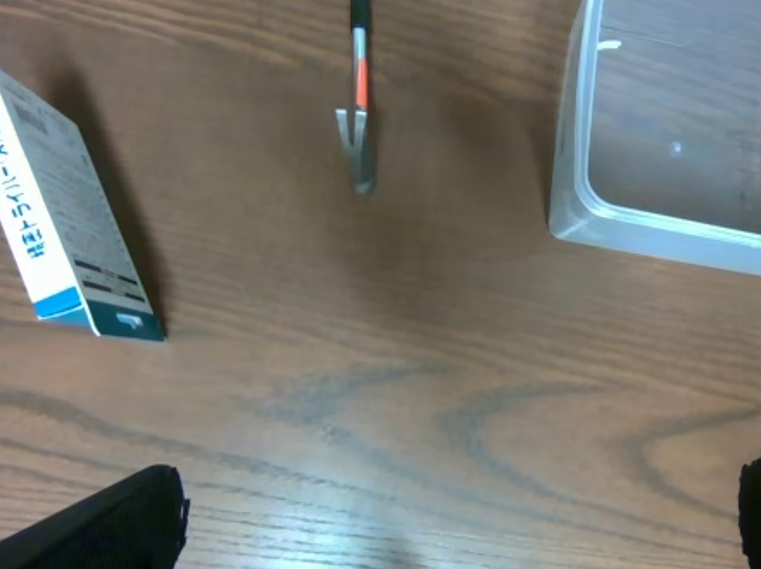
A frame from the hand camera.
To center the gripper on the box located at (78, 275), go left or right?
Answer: The answer is left.
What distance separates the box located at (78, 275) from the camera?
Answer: It's about 10.3 inches away.
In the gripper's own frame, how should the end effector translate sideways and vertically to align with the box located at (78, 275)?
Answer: Shift 7.2 inches to the left and 1.5 inches down.
